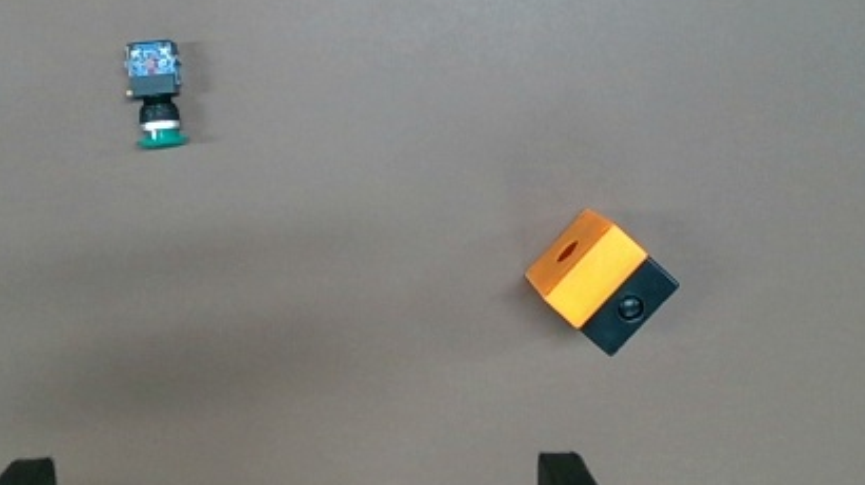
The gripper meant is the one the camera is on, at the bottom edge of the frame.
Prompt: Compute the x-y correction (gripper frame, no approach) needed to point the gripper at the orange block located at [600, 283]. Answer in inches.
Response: 7.3 inches right; 2.5 inches down

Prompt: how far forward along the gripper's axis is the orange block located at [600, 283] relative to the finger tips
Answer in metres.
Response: 0.397 metres

